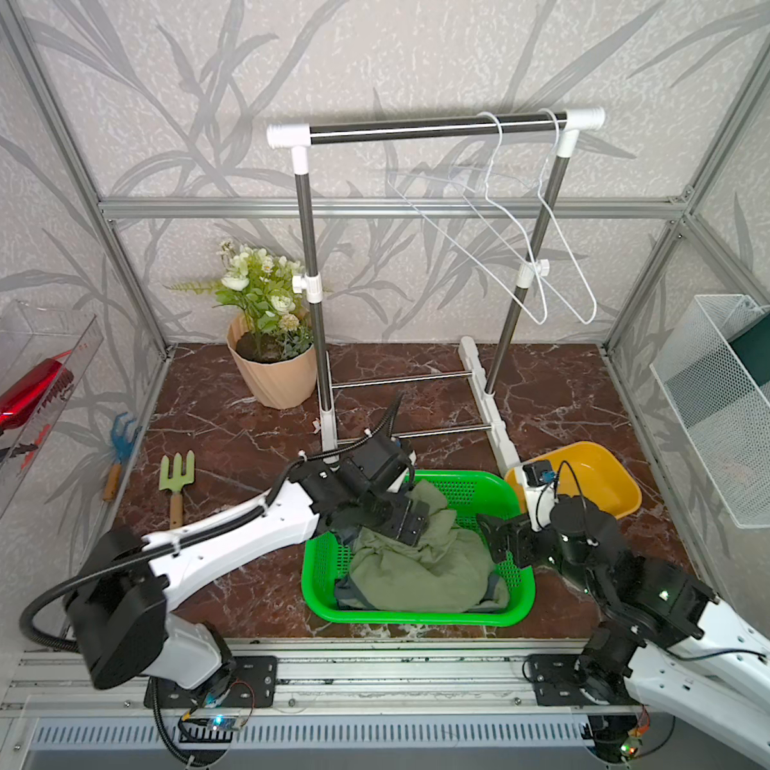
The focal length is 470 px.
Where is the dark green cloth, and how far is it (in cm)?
(761, 348), 74.8 cm
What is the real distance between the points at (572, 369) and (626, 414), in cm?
16.0
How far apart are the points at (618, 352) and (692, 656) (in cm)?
90.0
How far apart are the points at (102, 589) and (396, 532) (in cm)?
37.9
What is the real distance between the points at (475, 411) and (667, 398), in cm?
37.7
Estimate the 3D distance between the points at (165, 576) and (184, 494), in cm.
56.9
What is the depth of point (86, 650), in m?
0.44
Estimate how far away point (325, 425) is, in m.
1.02
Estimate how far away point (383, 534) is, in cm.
70.0
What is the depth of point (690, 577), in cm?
52.3
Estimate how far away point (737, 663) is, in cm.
46.8
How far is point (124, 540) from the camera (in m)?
0.44
